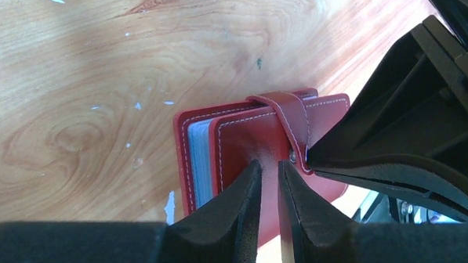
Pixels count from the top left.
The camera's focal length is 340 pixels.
Q1. How far ahead, along the approach direction, is the strap near [286, 103] from the gripper fingers? Answer in mm. Reply in plain English.
A1. Around 31 millimeters to go.

Q2. How much lateral travel brings the tool tip in line with the strap near [286, 103]? Answer in mm. Reply in plain English.
A2. Roughly 9 millimeters right for the strap near [286, 103].

Q3. Guess how far the red cover near [259, 131] is from the lens. Answer in mm. Reply in plain English.
A3. Maybe 149 millimeters.

